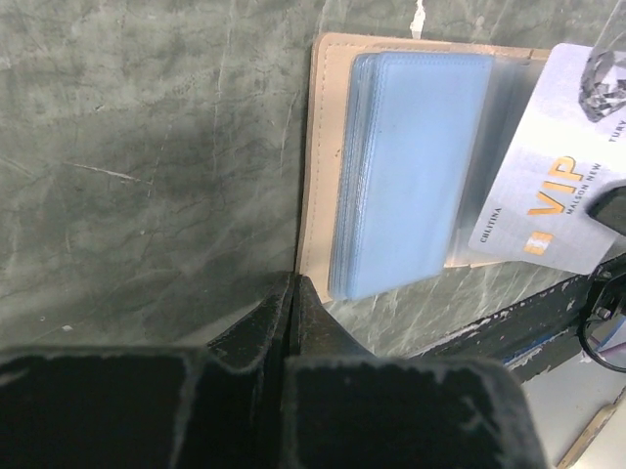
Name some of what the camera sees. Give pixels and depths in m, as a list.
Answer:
- tan wallet [318,147]: 0.127 m

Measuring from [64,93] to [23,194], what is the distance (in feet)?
0.091

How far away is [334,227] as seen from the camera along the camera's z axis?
0.475 ft

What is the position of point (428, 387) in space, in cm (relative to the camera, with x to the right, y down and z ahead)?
(1.0, 1.3, 3.2)

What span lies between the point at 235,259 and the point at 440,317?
14.7cm

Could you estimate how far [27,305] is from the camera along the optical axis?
0.108 m

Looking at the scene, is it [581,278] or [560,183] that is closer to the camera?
[560,183]

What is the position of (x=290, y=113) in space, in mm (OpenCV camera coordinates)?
(-7, -40, 124)

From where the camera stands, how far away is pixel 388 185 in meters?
0.141

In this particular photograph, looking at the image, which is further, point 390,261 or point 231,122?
point 390,261

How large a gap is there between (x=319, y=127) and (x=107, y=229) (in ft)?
0.234

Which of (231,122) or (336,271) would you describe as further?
(336,271)

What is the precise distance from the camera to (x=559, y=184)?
0.151 m

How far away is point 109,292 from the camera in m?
0.118

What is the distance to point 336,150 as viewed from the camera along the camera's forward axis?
0.426 ft

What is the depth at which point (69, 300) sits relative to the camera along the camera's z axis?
11.3 centimetres

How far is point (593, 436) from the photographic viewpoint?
2.207ft

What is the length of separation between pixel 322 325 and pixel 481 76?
11.1 centimetres
